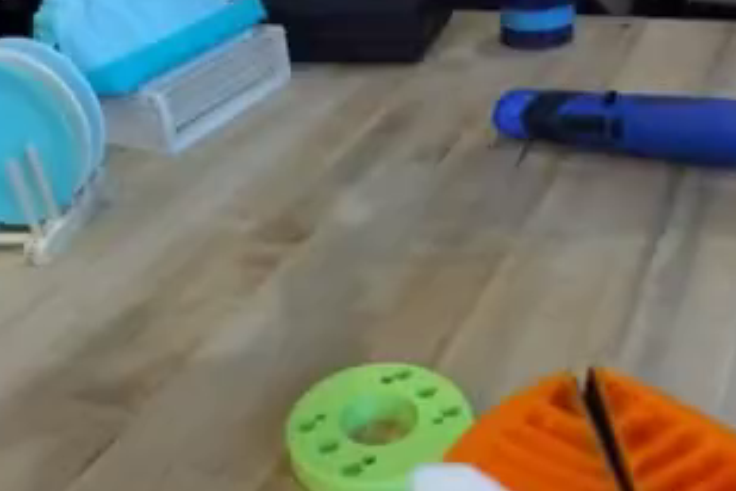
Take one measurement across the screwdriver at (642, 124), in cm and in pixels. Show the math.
Physical size ≈ 4.6 cm
Edge pixels: (641, 158), (644, 93)
Size in pixels = √((644 - 641)² + (158 - 93)²) = 65 px
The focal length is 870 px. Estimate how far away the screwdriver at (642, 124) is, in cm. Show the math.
Depth = focal length × physical size / size in pixels = 870 × 4.6 / 65 = 61.6 cm
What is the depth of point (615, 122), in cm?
63.4
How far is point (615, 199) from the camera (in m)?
0.60
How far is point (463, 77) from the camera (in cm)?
81.9
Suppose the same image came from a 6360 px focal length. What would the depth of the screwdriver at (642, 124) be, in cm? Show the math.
Depth = focal length × physical size / size in pixels = 6360 × 4.6 / 65 = 450.1 cm
